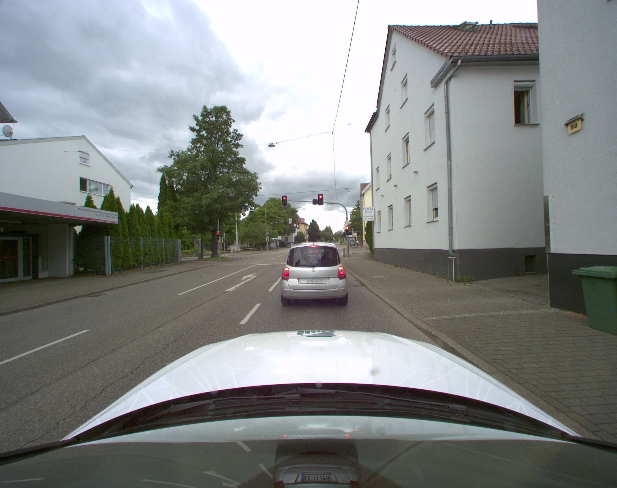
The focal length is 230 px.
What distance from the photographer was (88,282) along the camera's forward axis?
10464 mm

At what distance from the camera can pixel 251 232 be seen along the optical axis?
5071 cm

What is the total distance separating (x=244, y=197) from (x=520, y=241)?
80.8 feet

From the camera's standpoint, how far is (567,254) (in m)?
4.22

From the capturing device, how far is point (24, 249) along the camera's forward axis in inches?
454

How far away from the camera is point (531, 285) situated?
6180mm

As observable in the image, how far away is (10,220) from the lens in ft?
33.8

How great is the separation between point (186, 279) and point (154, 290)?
2696 millimetres

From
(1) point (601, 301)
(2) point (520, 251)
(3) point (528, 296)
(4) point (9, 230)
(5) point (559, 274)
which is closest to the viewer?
(1) point (601, 301)

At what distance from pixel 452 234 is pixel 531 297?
2896 mm

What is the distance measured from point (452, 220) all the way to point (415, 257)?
3.12 meters

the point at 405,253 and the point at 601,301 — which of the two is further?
the point at 405,253

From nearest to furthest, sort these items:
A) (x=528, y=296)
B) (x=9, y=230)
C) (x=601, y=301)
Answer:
(x=601, y=301)
(x=528, y=296)
(x=9, y=230)

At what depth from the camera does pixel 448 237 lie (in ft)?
25.5

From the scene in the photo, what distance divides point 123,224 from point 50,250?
11.3ft

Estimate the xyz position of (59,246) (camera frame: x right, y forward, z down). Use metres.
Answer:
(-13.68, 12.48, 0.22)

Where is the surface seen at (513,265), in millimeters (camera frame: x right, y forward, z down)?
(6544, 7525, 732)

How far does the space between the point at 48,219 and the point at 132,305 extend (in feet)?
27.4

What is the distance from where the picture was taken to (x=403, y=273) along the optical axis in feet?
32.5

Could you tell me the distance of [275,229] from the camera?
62900 millimetres

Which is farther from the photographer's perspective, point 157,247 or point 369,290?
point 157,247

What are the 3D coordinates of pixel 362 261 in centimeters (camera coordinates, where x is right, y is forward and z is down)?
(369, 1725, 136)

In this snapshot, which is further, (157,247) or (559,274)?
(157,247)
